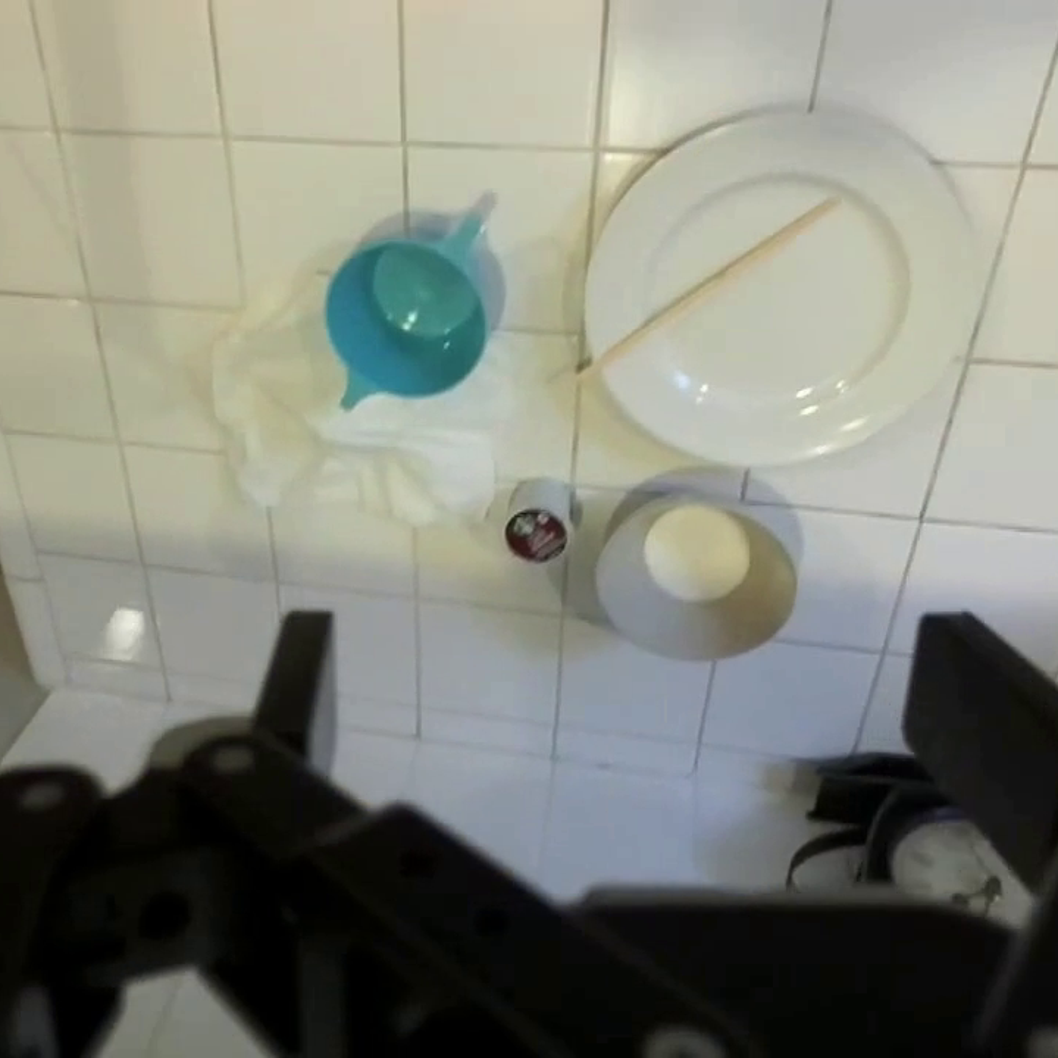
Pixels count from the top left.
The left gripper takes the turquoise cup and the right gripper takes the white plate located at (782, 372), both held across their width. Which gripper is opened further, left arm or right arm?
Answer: Right arm
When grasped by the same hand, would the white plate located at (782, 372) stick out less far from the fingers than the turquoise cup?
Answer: No
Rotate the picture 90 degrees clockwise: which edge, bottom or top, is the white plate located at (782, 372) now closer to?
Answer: Bottom
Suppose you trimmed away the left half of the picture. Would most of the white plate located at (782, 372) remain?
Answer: Yes
